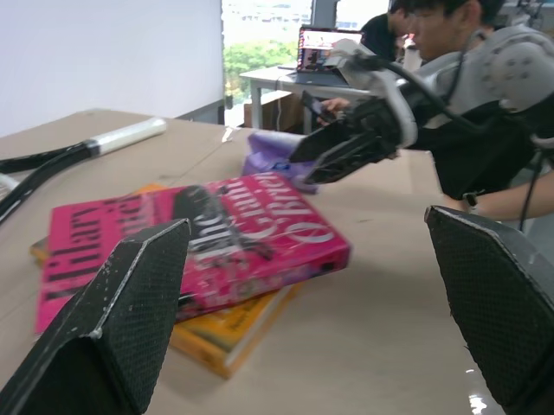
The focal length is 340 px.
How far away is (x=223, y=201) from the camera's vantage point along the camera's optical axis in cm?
34.2

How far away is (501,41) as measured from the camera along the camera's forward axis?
288 mm

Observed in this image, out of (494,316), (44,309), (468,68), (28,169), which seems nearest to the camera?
(494,316)

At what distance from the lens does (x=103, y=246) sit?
10.82 inches

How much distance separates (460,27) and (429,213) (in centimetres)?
96.5

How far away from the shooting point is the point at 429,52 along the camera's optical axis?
3.018 feet

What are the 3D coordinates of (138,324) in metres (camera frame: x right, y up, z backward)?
(-0.027, -0.023, -0.067)

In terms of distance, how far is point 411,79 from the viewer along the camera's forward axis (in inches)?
11.53

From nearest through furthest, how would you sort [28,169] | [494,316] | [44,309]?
1. [494,316]
2. [44,309]
3. [28,169]

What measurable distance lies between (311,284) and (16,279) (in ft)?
0.862

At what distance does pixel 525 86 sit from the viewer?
0.283 m

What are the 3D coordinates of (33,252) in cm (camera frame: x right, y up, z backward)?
(-23.0, -4.3, -32.0)

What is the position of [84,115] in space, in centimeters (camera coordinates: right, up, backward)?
(-41.6, 19.9, -73.5)

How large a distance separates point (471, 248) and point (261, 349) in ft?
0.676

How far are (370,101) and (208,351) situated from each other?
0.802 feet

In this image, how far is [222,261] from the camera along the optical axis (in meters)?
0.263

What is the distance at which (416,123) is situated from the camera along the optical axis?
31.5cm

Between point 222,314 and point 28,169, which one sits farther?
point 28,169

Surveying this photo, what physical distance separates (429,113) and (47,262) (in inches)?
13.40

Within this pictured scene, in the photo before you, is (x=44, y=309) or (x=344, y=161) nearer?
(x=44, y=309)

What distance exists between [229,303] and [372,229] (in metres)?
0.212

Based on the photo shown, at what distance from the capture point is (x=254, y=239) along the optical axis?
0.291 m

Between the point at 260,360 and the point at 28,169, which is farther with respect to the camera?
the point at 28,169
